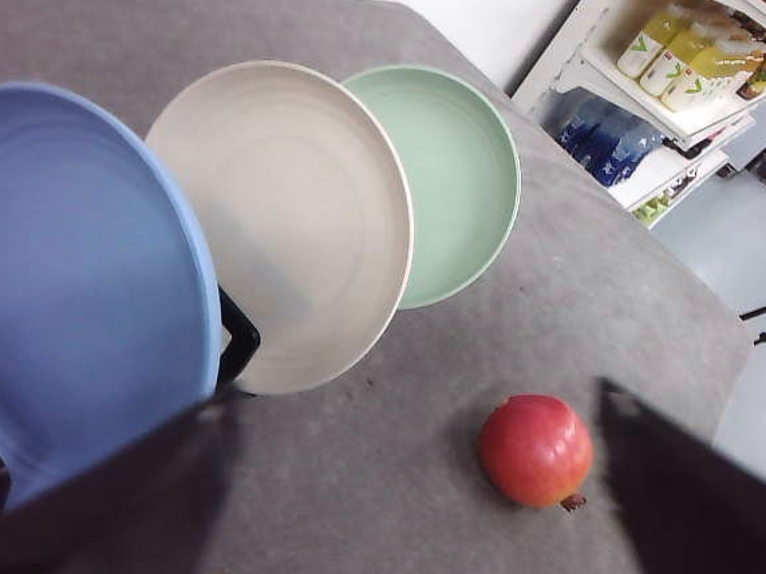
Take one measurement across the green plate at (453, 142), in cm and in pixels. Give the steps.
Real span ≈ 18.2 cm
Edge pixels: (417, 66), (471, 281)
Apparent span = √((471 - 417)² + (281 - 66)²) = 222 px
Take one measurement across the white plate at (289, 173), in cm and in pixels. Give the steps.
Real span ≈ 19.4 cm
Edge pixels: (240, 65), (354, 363)
Apparent span = √((354 - 240)² + (363 - 65)²) = 319 px
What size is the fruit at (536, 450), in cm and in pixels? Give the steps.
Real span ≈ 8.2 cm
Edge pixels: (480, 445), (592, 456)
Apparent span = √((592 - 480)² + (456 - 445)²) = 113 px
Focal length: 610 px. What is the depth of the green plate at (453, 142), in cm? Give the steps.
Depth = focal length · real span / apparent span = 610 · 18.2 / 222 = 50.0 cm
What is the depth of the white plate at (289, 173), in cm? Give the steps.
Depth = focal length · real span / apparent span = 610 · 19.4 / 319 = 37.1 cm
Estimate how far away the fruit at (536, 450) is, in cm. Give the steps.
Depth = focal length · real span / apparent span = 610 · 8.2 / 113 = 44.3 cm
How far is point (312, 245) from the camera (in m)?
0.391
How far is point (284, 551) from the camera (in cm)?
35.3
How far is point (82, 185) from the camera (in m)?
0.275
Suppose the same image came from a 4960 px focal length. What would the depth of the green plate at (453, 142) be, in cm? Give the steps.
Depth = focal length · real span / apparent span = 4960 · 18.2 / 222 = 406.6 cm
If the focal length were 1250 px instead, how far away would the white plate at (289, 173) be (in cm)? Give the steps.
Depth = focal length · real span / apparent span = 1250 · 19.4 / 319 = 76.0 cm
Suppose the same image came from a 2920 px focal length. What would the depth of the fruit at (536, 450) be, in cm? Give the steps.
Depth = focal length · real span / apparent span = 2920 · 8.2 / 113 = 211.9 cm
